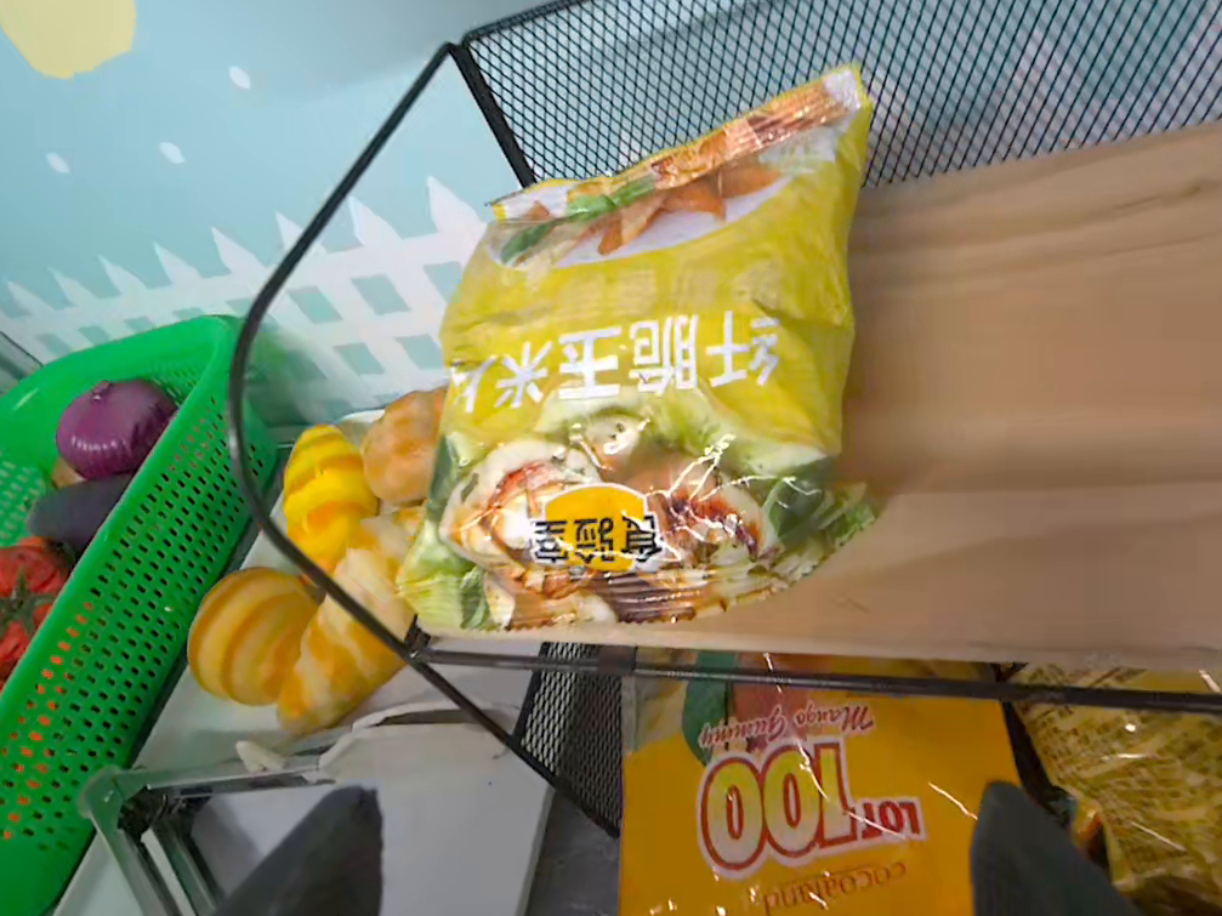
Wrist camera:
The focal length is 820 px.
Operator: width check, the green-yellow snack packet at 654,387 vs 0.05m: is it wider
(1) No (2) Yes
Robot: (2) Yes
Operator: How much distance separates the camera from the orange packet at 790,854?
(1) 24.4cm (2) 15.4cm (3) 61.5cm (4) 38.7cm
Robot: (1) 24.4cm
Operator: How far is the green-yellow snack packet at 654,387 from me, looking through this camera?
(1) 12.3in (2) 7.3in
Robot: (2) 7.3in
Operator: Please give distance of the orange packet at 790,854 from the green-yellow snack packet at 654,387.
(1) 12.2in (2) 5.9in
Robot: (2) 5.9in
